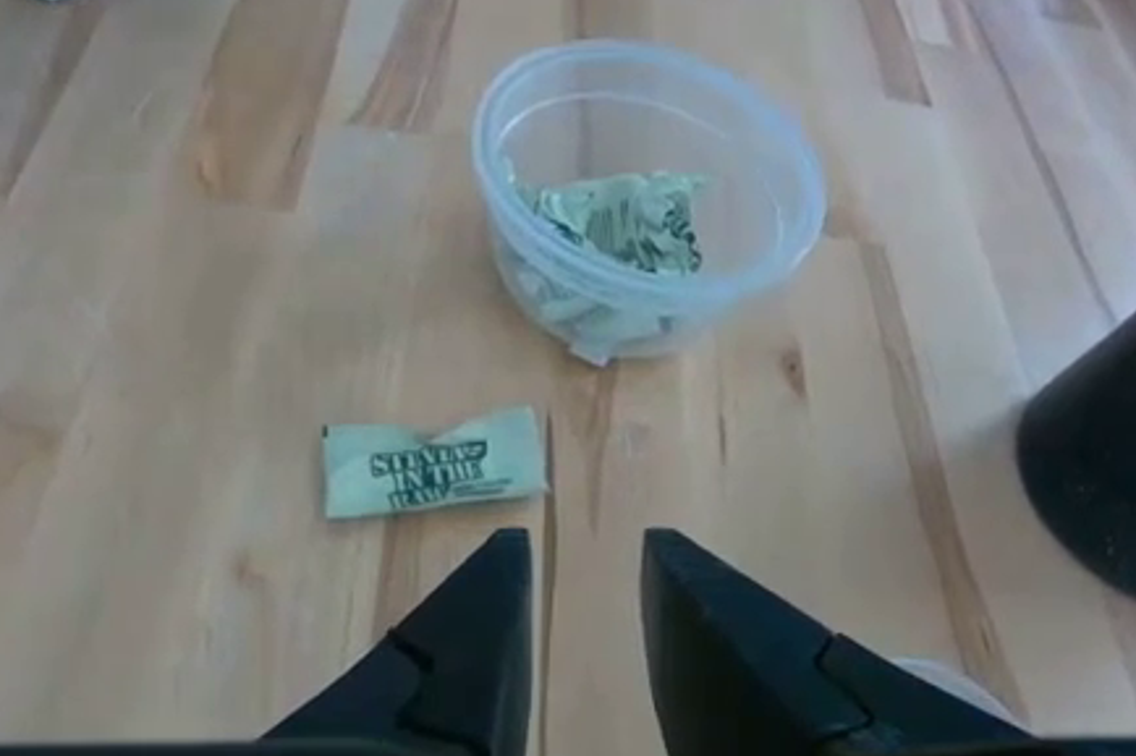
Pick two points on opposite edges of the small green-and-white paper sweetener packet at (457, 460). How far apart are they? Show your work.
True span ≈ 6.1 cm
Opposite edges: (327, 473), (543, 452)
Span in the image = √((543 - 327)² + (473 - 452)²) = 217 px
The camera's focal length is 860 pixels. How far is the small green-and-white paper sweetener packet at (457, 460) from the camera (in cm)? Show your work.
Depth = focal length × true span / span in the image = 860 × 6.1 / 217 = 24.2 cm
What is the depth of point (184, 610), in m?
0.21
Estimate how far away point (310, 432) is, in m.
0.24
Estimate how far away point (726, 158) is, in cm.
28.2
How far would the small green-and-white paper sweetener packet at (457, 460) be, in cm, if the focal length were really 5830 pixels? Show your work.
Depth = focal length × true span / span in the image = 5830 × 6.1 / 217 = 163.9 cm
